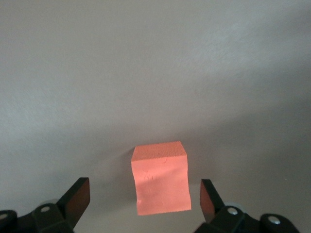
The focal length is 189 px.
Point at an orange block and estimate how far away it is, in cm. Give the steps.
Position in the image: (160, 177)
Edges: (157, 143), (165, 213)
Apparent span = √((165 − 157)² + (213 − 143)²) = 70 px
Physical span ≈ 7.9 cm
Distance from the camera = focal length × physical span ÷ apparent span = 189 × 7.9 ÷ 70 = 21.3 cm
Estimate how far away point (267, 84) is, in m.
0.24
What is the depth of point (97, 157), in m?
0.25
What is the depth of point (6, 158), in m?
0.25
